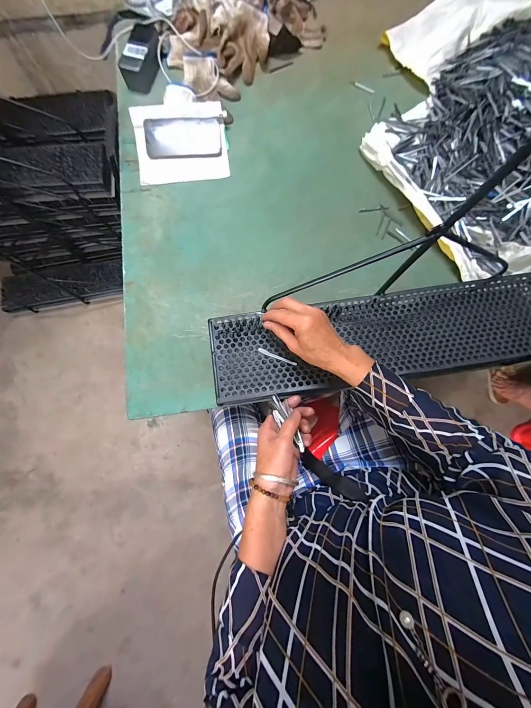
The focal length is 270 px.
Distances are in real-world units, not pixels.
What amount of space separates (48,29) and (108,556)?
5.510 ft

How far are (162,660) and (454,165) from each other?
1719 mm

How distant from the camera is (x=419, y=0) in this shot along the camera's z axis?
73.0 cm

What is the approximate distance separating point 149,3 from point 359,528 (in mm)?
1216

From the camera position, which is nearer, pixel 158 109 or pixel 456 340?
pixel 456 340

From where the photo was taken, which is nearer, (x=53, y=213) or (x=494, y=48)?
(x=494, y=48)

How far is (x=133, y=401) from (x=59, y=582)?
3.301 feet

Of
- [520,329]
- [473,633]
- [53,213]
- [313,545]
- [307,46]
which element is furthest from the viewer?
[53,213]

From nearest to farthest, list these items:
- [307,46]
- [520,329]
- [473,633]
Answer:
[473,633] → [520,329] → [307,46]

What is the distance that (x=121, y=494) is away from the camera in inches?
39.45

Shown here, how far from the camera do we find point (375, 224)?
575mm

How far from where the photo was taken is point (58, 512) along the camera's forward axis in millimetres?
974

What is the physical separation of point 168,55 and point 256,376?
2.745 ft

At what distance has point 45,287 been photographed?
1.06 meters

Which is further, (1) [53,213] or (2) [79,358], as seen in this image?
(2) [79,358]

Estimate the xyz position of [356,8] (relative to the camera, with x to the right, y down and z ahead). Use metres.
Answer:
(0.248, -0.939, 0.723)

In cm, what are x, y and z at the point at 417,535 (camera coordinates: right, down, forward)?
(14.9, 17.7, 26.0)

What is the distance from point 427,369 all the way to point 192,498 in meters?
0.97

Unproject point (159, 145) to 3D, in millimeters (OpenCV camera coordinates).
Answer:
(-236, -464, 592)

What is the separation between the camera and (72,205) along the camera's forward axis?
90.5 cm

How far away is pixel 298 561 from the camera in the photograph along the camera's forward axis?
0.963 feet

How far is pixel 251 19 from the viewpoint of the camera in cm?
64.0

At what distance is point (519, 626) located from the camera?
0.18 m
